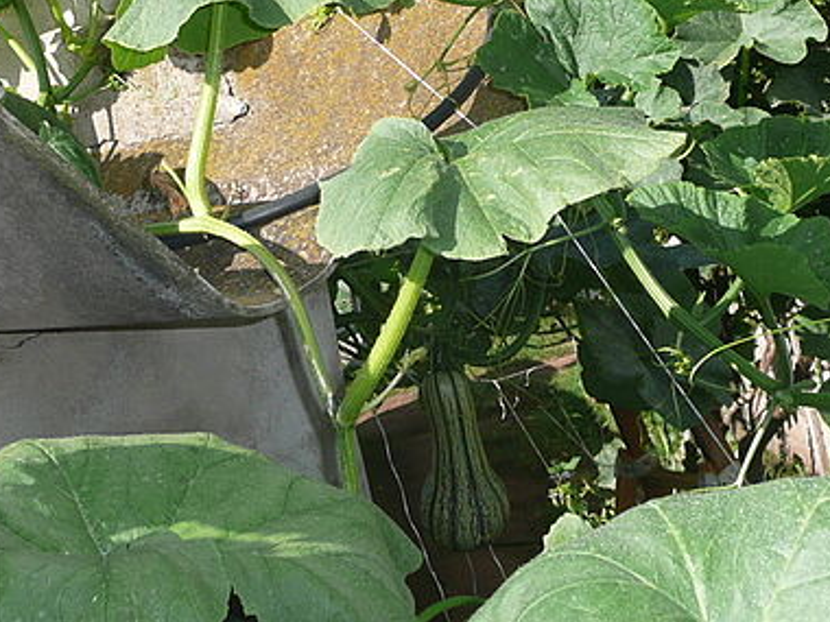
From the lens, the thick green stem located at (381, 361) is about 65 in away.
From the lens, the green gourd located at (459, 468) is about 88 in away.
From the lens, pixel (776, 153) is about 75 in away.
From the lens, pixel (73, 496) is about 57 in away.
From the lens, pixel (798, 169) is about 72 in away.
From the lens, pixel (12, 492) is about 56 in away.
